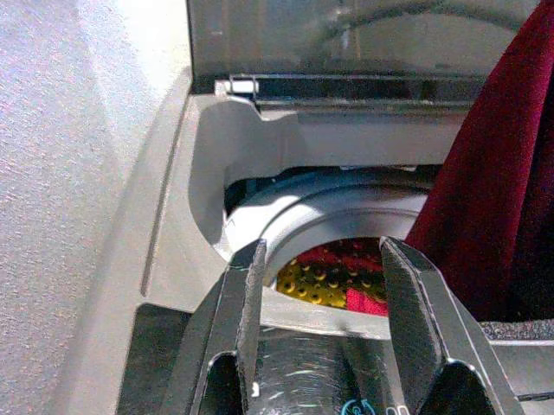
Between pixel (140, 384) and pixel (55, 182), the lens is nearest to pixel (140, 384).
From the camera's viewpoint, the farther of pixel (61, 187) and pixel (109, 35) is pixel (109, 35).
Taking depth into account, pixel (58, 13) and pixel (38, 161) are 19.1 cm apart.
From where the picture was taken, pixel (58, 13) is about 41.2 cm away.
The z-distance from the camera to pixel (354, 395) is 11.1 cm.
The distance from the camera to pixel (38, 161) is 35.6 cm.
